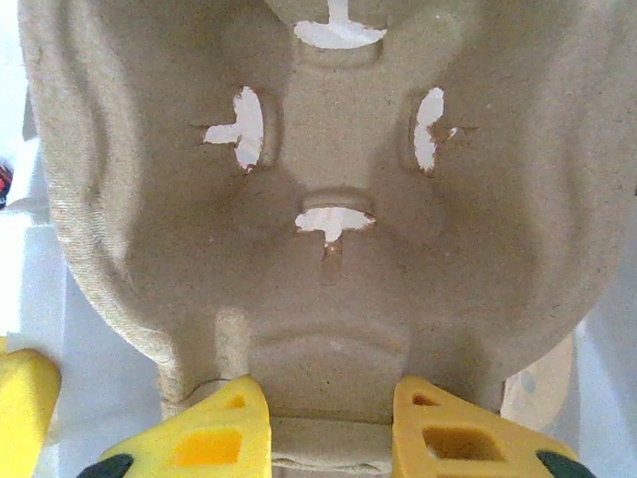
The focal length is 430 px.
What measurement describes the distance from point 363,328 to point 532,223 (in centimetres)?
4.0

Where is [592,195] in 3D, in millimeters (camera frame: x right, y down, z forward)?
(50, -8, 78)

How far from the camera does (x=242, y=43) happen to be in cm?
10.7

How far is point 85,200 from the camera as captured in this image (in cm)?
8.2

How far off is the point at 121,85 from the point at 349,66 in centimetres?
5.8

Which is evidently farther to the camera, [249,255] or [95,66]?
[249,255]

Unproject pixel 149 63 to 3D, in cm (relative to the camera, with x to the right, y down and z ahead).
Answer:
(-3.4, -3.5, 8.6)

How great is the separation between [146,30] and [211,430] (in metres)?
0.076

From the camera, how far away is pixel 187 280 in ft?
0.325

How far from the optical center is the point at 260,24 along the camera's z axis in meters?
0.105

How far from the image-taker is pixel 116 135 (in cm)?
8.2

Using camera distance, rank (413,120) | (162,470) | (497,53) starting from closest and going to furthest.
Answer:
(162,470) < (497,53) < (413,120)

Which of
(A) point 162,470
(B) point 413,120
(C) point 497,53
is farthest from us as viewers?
(B) point 413,120

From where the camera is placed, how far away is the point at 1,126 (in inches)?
17.19

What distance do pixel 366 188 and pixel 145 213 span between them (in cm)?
6.0

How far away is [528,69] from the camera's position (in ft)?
0.263

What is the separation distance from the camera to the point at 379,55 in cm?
11.1

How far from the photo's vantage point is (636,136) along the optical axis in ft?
0.243

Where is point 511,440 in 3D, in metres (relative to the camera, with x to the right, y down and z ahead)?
(0.032, 0.034, 0.070)

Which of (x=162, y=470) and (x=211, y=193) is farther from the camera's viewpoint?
(x=211, y=193)

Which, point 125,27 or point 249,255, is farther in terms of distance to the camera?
point 249,255

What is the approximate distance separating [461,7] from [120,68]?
0.070 metres

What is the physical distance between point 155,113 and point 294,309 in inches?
1.97
